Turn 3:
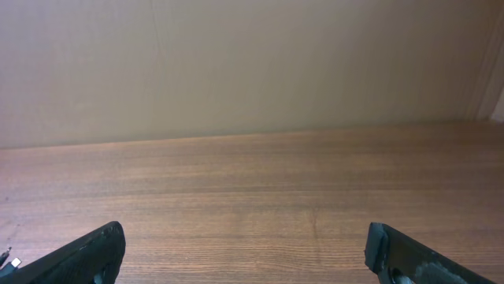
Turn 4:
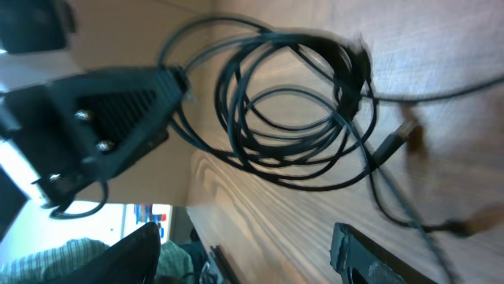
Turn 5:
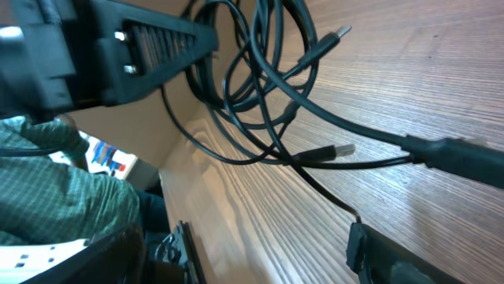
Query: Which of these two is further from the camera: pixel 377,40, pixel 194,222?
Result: pixel 194,222
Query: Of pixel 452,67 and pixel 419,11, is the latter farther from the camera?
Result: yes
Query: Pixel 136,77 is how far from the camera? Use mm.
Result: 169mm
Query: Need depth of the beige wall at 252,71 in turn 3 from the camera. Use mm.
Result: 577mm
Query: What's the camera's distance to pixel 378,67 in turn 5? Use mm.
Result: 327mm
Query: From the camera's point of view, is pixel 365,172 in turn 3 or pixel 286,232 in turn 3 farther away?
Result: pixel 365,172 in turn 3
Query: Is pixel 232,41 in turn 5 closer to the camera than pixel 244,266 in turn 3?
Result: no
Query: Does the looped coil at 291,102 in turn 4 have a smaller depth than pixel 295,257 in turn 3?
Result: no
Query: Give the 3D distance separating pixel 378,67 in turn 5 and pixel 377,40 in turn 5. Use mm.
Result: 51mm
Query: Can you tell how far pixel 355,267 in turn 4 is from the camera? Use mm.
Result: 78mm
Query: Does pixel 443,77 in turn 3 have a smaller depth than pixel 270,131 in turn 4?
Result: no
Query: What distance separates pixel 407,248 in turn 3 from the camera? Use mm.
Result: 74mm
